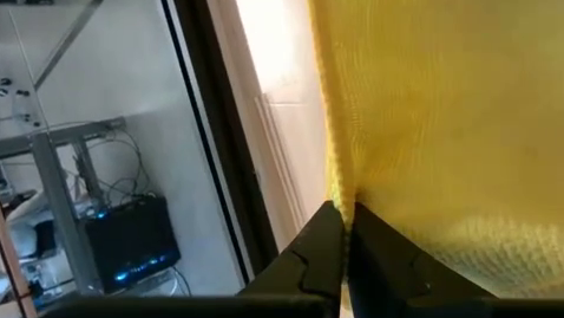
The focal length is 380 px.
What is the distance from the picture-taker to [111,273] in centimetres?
246.4

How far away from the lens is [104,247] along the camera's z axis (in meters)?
2.441

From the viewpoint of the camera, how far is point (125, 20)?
2.163 meters

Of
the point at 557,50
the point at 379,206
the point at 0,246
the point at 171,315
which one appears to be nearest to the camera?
the point at 171,315

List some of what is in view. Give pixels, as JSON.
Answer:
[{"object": "yellow towel", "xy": [500, 116]}]

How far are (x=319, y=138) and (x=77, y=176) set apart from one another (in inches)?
112.77

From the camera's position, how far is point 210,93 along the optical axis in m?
0.221

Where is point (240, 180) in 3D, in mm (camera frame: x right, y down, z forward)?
(-24, 12, 224)

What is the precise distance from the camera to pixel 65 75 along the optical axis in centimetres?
310.4

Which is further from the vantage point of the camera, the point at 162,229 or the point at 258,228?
the point at 162,229

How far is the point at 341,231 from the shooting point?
0.275ft

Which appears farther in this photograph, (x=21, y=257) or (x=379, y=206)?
(x=21, y=257)

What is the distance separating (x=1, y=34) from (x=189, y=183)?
2.794 m

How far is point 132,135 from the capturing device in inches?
99.28

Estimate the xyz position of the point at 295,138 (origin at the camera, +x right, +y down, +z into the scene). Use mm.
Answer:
(7, -10, 191)

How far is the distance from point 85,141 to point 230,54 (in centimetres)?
294.2

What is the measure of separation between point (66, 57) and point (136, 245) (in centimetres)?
154.6

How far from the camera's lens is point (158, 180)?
242.8cm
